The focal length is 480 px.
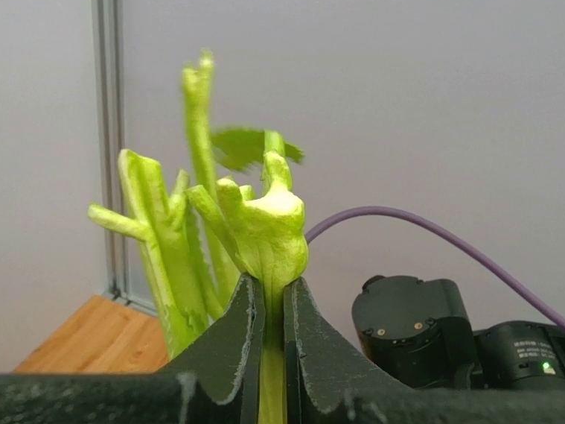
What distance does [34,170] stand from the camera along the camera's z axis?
673 millimetres

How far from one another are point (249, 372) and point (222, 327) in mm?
23

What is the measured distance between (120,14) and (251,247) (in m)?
0.68

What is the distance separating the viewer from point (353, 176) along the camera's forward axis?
0.69 meters

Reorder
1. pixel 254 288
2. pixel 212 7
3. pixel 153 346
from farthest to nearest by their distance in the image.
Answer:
pixel 153 346 → pixel 212 7 → pixel 254 288

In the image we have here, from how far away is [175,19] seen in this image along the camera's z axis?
679 mm

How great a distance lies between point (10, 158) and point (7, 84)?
0.10 m

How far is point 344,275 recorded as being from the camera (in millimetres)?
781

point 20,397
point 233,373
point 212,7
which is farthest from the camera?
point 212,7

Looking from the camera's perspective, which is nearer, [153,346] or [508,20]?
[508,20]

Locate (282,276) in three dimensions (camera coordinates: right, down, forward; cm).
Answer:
(0.0, 1.8, 13.3)

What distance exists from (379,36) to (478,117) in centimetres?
15.6

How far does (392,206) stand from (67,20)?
0.51 metres

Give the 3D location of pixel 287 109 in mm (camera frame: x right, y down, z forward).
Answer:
(7, -143, 683)

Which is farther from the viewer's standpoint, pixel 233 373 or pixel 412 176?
pixel 412 176

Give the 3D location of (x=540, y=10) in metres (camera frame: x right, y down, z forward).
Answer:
(0.279, -0.217, 0.527)

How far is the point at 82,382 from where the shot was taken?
0.106 ft

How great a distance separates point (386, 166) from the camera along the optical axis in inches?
26.36

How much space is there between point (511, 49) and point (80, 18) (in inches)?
22.05

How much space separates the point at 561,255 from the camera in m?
0.64

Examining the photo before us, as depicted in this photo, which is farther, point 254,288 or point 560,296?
point 560,296

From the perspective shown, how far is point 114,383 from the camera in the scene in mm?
33

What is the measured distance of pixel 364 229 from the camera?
73.3cm
